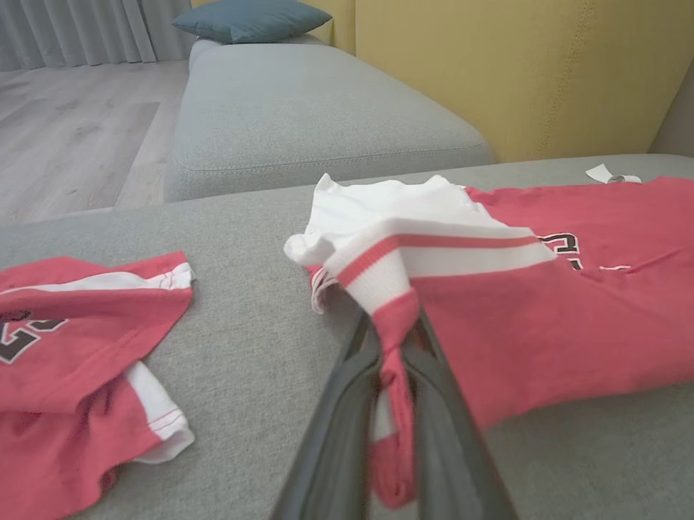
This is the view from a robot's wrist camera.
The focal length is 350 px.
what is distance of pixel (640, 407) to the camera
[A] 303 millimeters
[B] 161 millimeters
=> B
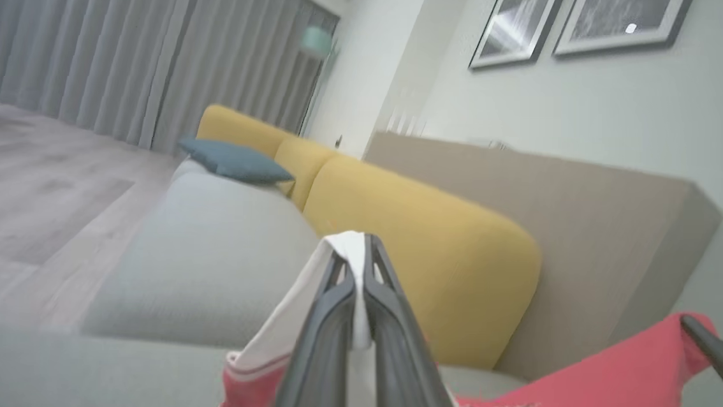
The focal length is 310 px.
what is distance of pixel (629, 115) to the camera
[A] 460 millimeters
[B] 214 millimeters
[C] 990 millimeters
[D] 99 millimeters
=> C
